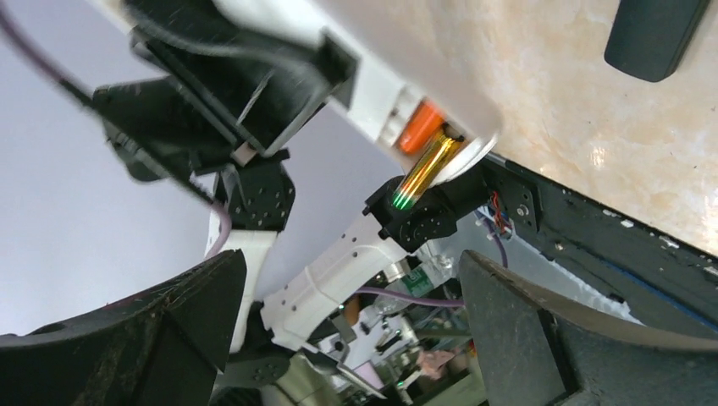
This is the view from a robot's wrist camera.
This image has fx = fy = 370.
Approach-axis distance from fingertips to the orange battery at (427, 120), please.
About 2.5 cm.
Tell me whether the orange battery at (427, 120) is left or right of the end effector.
Right, I think.
